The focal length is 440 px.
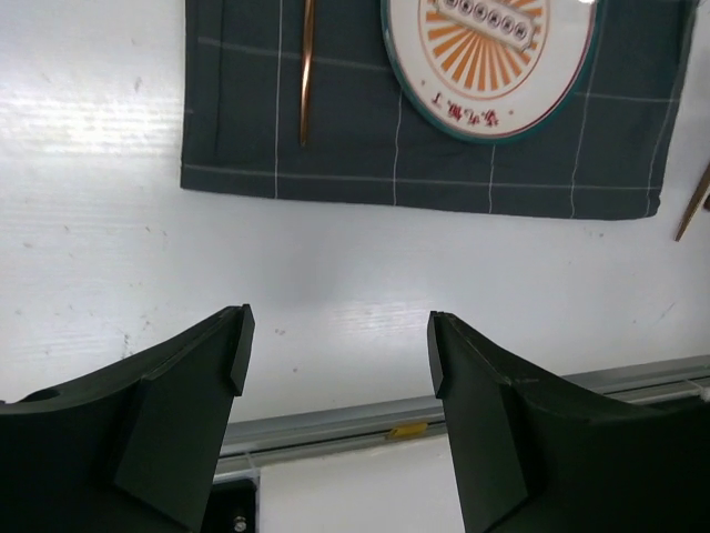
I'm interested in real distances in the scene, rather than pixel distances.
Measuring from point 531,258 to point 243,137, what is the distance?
0.989ft

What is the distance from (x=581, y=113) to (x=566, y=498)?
0.44 metres

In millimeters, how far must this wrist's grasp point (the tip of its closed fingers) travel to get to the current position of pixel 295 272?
218

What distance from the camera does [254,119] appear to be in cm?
31.7

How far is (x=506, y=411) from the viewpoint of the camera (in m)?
0.08

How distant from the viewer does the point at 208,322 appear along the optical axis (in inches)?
5.11

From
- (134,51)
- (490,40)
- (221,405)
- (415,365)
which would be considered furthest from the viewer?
(415,365)

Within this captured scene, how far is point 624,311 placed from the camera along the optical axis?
509 mm

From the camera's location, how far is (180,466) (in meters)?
0.10

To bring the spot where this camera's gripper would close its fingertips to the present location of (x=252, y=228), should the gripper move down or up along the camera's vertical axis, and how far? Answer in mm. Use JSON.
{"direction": "up", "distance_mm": 50}

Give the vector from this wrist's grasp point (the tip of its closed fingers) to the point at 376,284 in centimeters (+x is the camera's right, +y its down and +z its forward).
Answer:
(2.5, -0.4, 24.2)

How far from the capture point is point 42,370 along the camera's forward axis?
1.046 feet

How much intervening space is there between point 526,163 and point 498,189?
3.7 centimetres

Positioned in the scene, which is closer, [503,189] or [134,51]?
[134,51]

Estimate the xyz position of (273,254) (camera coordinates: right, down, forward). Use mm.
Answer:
(-66, -13, 353)

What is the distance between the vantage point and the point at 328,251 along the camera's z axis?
1.206ft

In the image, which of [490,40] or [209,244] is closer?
[209,244]

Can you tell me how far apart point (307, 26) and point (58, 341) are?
29.3cm

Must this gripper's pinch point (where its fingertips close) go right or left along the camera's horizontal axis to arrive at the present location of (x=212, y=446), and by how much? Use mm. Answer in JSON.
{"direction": "left", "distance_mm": 33}

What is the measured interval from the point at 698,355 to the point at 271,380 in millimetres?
576

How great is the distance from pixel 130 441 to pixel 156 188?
0.887 feet

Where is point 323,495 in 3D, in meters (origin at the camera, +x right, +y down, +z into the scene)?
(-0.031, 0.222, 0.427)

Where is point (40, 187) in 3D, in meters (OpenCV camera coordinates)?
(-0.210, -0.056, 0.288)

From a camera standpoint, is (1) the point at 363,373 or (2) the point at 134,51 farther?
(1) the point at 363,373

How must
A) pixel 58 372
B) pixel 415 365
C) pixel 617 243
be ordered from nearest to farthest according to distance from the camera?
1. pixel 58 372
2. pixel 415 365
3. pixel 617 243

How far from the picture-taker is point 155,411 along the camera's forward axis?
0.09 metres

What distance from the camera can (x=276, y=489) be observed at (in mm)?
407
